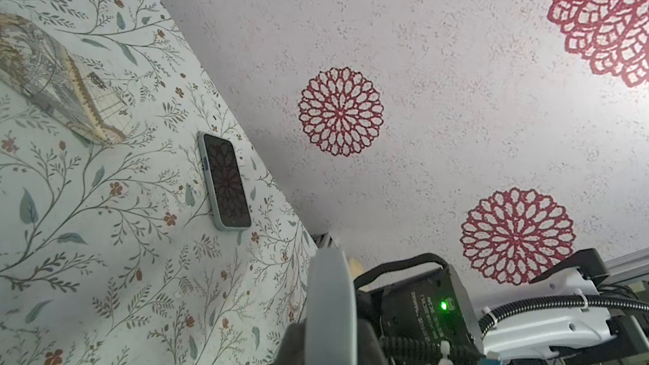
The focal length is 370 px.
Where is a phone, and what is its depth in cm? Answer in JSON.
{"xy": [229, 205], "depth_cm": 53.8}
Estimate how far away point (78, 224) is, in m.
0.358
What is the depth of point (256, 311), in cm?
50.6
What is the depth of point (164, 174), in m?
0.475
